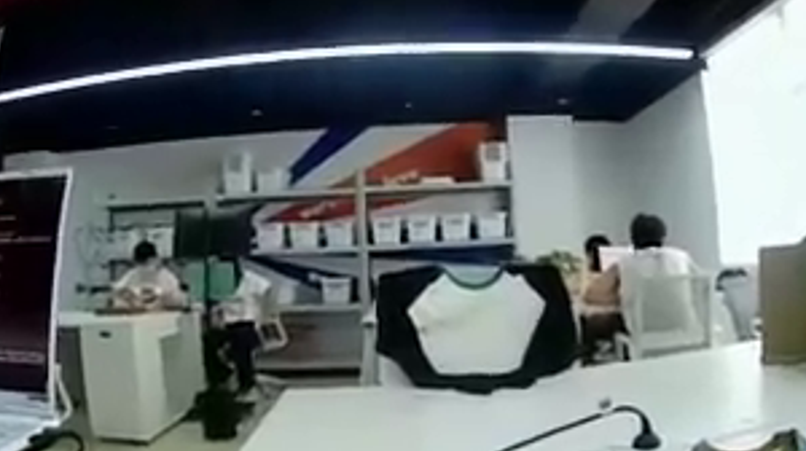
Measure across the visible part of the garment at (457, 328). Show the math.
Physical size ≈ 46.3 cm
Edge pixels: (376, 331), (572, 325)
Size in the image = sqrt((572 - 376)^2 + (331 - 325)^2) = 196 px
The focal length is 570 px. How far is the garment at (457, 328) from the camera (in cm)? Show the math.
Depth = focal length * physical size / size in the image = 570 * 46.3 / 196 = 134.6 cm
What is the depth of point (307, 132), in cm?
570.3
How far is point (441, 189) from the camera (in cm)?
545.1
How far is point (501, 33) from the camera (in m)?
4.26
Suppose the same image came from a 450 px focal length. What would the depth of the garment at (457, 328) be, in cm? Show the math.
Depth = focal length * physical size / size in the image = 450 * 46.3 / 196 = 106.3 cm
